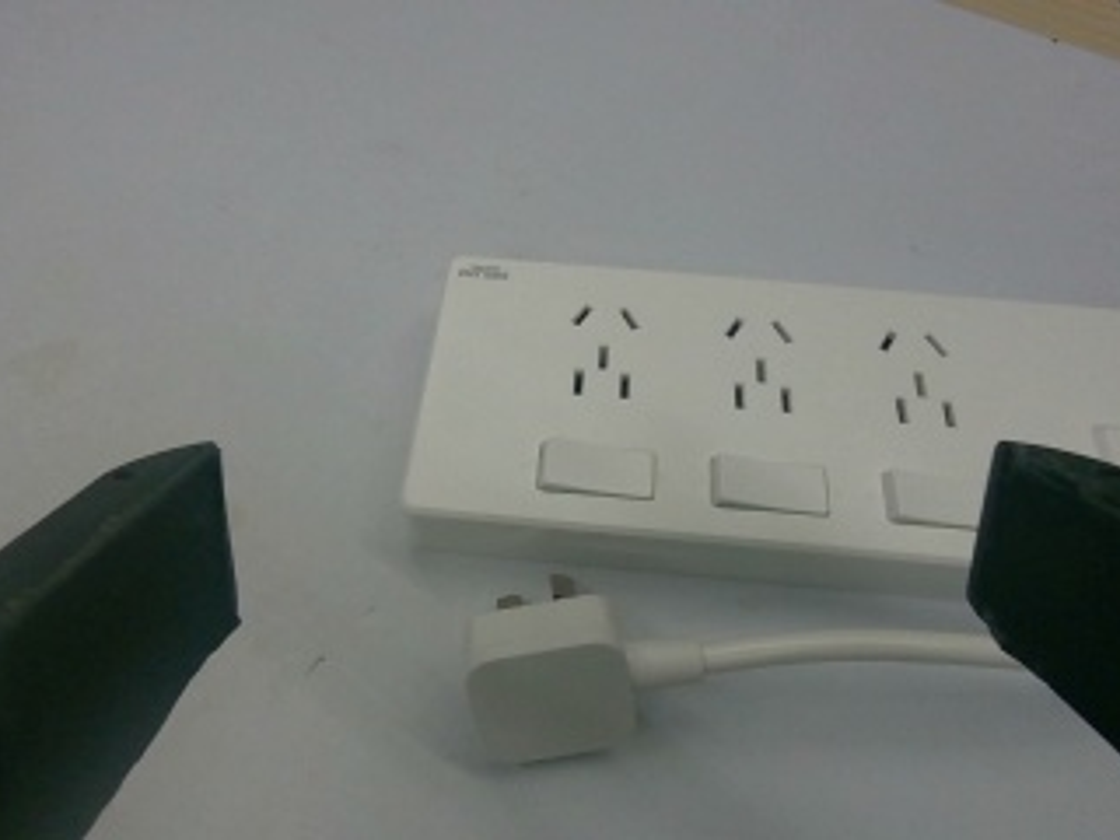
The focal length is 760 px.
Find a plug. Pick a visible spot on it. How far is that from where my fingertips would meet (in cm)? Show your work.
Where the fingertips would meet: at (587, 463), depth ≈ 11.2 cm
Plug: at (551, 691), depth ≈ 16.4 cm
Forward = object depth - fingertip depth = 16.4 - 11.2 = 5.2 cm
Right of the fingertips ≈ -0.4 cm
Down from the fingertips ≈ 5.2 cm
Distance = sqrt(forward^2 + right^2 + down^2) = sqrt(5.2^2 + (-0.4)^2 + 5.2^2) = 7.4 cm
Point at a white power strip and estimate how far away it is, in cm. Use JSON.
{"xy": [691, 425], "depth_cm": 20.3}
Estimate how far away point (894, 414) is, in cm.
20.5
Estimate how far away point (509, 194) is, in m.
0.282
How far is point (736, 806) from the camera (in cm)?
17.9
